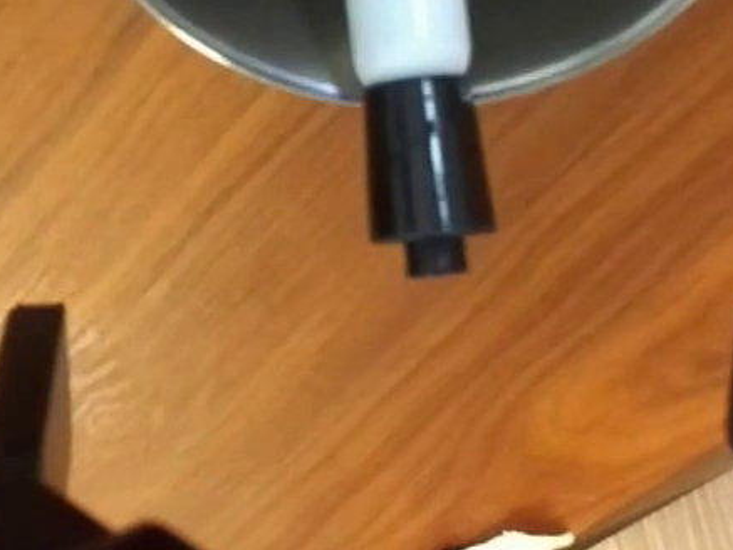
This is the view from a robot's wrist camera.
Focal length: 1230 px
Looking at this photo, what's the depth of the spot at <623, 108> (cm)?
27.9 centimeters
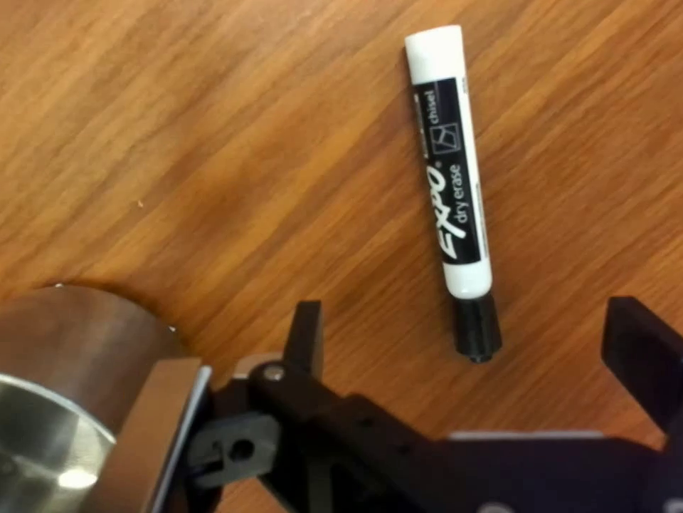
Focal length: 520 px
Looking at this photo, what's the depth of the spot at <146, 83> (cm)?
18.6 centimeters
